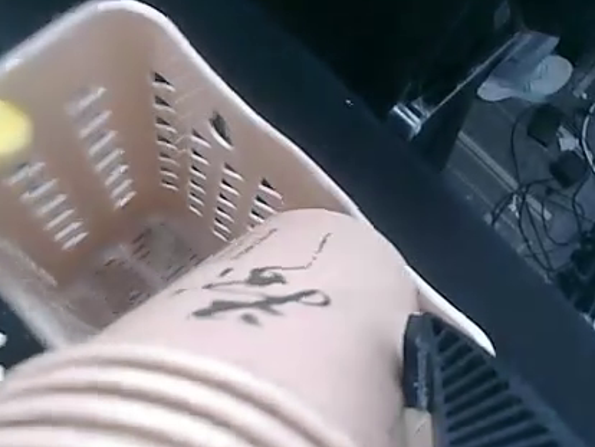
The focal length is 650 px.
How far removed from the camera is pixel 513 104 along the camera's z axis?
3.296 ft

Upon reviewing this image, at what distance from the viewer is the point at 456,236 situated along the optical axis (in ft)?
1.255

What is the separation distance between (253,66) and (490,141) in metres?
0.671

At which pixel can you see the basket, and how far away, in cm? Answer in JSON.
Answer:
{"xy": [108, 170], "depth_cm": 26.6}

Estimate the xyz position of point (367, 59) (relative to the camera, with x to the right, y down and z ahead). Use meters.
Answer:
(0.050, -0.117, 0.465)

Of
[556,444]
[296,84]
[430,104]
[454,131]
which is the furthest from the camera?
[454,131]

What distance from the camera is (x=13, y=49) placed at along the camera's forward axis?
0.339 metres

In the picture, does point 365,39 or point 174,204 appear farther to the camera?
point 365,39

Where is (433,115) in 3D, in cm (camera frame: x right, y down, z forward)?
(10.7, -8.5, 50.9)

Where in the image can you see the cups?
(222, 387)

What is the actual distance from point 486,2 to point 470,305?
0.637 feet

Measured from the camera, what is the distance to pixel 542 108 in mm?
1001

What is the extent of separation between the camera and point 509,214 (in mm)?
932

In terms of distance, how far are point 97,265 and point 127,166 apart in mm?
61

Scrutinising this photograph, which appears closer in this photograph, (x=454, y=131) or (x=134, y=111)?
(x=134, y=111)

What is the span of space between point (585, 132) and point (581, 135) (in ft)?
0.063

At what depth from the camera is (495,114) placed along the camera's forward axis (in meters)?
0.988

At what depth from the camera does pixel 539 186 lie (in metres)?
0.967

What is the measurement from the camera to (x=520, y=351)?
370 mm
